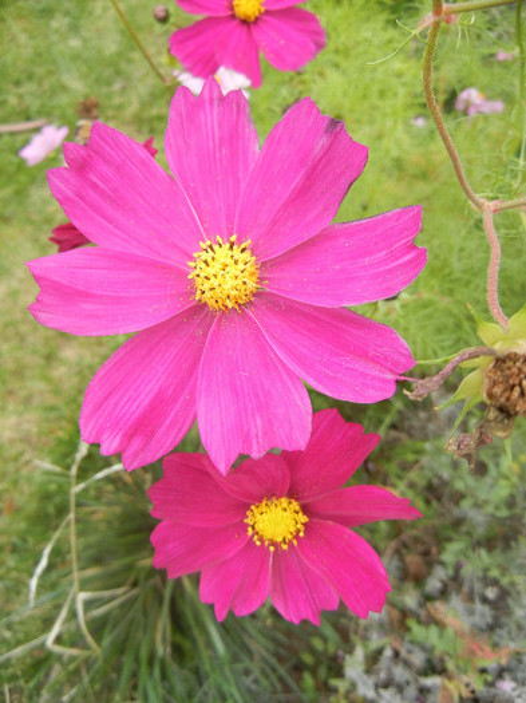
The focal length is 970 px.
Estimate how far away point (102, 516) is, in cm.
33.5
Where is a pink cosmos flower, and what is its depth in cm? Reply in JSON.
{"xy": [224, 280], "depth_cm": 18.8}
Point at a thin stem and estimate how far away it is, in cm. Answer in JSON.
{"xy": [72, 545], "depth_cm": 26.2}
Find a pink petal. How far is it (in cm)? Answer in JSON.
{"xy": [106, 291], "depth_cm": 18.5}
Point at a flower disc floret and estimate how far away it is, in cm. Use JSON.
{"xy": [224, 273], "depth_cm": 18.8}
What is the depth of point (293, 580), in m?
0.212
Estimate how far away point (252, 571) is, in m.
0.209
